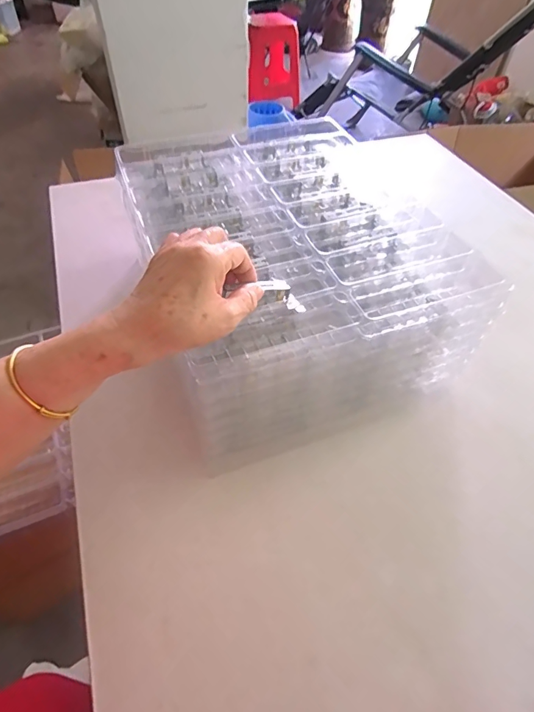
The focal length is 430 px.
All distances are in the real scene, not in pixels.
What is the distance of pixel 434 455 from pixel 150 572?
33.7cm

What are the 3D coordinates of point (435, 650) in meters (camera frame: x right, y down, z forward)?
(0.152, 0.265, 0.383)

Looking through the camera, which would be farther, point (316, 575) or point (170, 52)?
point (170, 52)

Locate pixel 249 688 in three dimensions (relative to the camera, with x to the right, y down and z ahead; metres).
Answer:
(-0.015, 0.287, 0.367)

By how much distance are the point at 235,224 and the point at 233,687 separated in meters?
0.487

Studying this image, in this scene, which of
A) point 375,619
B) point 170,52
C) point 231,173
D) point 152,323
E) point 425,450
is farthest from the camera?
point 170,52

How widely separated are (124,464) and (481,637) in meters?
0.390

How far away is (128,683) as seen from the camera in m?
0.362

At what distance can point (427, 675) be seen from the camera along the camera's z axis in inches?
14.62

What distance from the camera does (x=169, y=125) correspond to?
79.27 inches

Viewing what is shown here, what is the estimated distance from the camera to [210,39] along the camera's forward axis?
175.4 centimetres

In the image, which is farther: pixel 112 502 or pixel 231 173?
pixel 231 173

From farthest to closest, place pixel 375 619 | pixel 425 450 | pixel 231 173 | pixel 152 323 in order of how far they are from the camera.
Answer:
pixel 231 173 → pixel 425 450 → pixel 375 619 → pixel 152 323

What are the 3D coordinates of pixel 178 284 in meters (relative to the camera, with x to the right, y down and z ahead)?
(-0.067, -0.054, 0.326)

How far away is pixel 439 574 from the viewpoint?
42.4 cm

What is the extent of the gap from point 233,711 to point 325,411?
0.279 m

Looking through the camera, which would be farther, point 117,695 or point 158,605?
point 158,605

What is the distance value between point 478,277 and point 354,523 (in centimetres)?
29.9

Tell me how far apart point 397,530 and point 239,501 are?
0.170 m

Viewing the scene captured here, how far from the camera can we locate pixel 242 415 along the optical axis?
16.42 inches

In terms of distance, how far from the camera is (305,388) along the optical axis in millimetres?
430

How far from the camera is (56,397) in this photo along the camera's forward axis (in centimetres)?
32.4

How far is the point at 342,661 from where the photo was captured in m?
0.376
